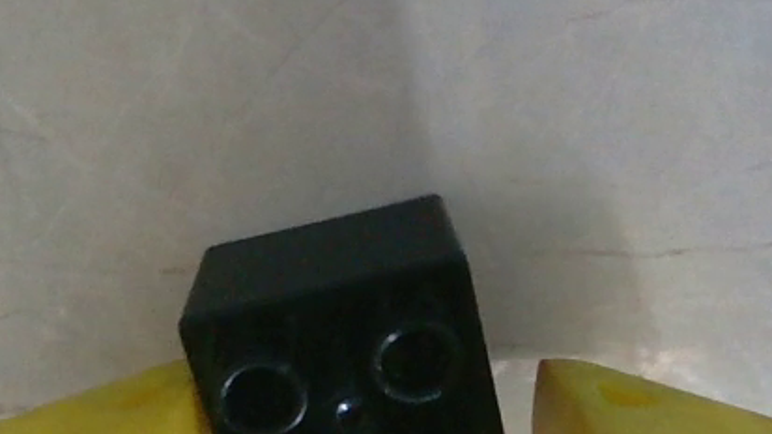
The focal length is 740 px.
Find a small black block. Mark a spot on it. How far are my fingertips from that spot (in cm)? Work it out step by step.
Where the fingertips would meet: at (376, 400), depth ≈ 9.3 cm
Small black block: at (333, 335), depth ≈ 7.9 cm
Forward = object depth - fingertip depth = 7.9 - 9.3 = -1.4 cm
Right of the fingertips ≈ -0.5 cm
Down from the fingertips ≈ -1.2 cm
Straight-line distance = √(forward² + right² + down²) = √((-1.4)² + (-0.5)² + (-1.2)²) = 1.9 cm
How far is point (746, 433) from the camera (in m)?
0.070
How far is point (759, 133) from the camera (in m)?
0.096
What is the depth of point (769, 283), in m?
0.101
